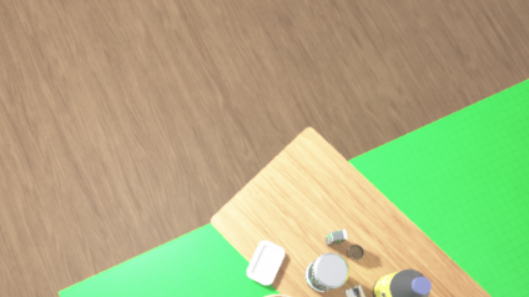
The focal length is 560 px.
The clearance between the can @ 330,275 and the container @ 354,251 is 36 millimeters.
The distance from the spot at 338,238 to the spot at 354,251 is 84 millimeters.
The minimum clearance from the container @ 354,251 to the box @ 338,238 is 18 millimeters.
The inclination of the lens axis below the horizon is 71°.
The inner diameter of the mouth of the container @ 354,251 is 31 millimeters.
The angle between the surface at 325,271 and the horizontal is 0°.
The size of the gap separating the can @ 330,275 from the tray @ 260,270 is 54 millimeters.
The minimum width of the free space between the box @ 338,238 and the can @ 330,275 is 31 millimeters.
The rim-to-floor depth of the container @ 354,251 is 13 millimeters.
